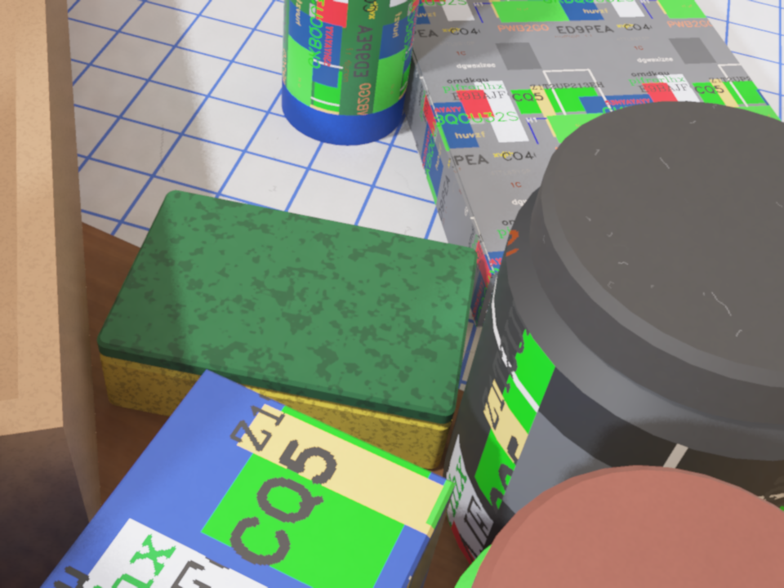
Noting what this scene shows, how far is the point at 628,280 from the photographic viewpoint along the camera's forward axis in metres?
0.174

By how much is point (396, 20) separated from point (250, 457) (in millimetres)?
195

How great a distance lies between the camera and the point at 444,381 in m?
0.262

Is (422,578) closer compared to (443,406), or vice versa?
(422,578)

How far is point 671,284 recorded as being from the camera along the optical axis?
0.574ft

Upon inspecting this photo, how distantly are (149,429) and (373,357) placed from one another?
7.0cm

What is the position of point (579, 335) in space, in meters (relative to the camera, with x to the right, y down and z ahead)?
(0.036, 0.008, 0.181)

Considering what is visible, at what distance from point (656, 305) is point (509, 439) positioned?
55 mm

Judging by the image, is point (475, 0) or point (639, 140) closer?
point (639, 140)

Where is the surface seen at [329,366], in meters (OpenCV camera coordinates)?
(-0.017, 0.020, 0.262)

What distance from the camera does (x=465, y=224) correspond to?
32.0 centimetres

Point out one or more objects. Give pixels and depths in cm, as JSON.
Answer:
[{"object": "sponge", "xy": [295, 320], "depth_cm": 27.1}]

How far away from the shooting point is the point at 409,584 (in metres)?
0.185

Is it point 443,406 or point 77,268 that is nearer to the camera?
point 443,406

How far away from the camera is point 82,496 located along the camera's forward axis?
21.1cm

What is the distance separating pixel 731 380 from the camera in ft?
0.541

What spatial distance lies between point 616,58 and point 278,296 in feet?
0.620

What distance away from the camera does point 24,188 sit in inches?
9.14
